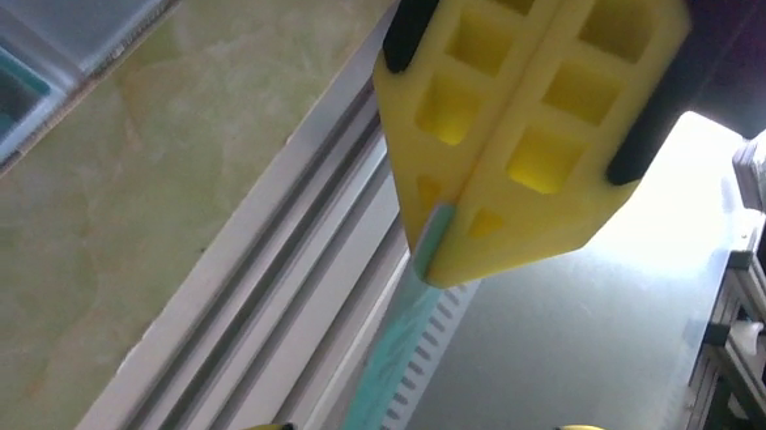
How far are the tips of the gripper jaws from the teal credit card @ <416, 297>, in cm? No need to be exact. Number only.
2

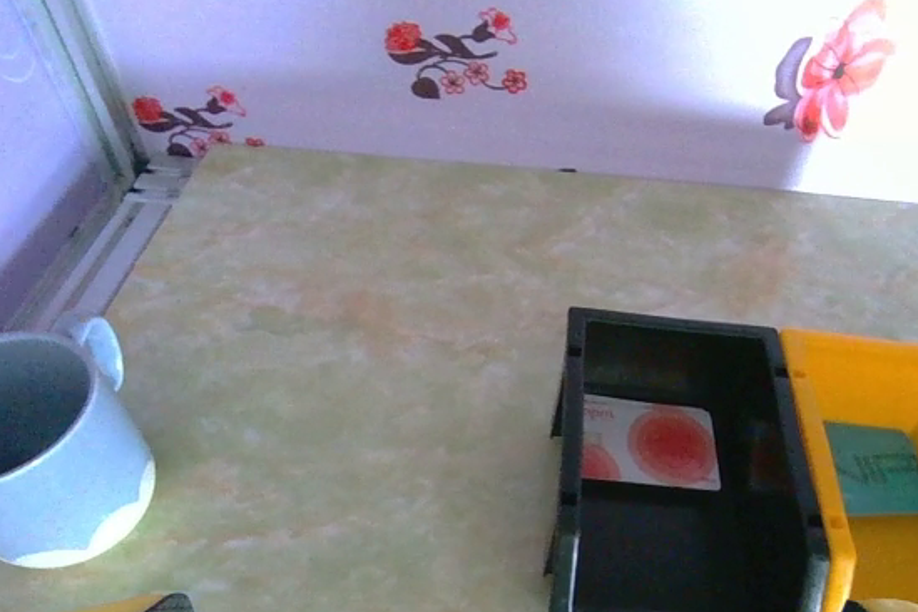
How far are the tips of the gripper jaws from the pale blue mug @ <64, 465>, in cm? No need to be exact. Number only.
28

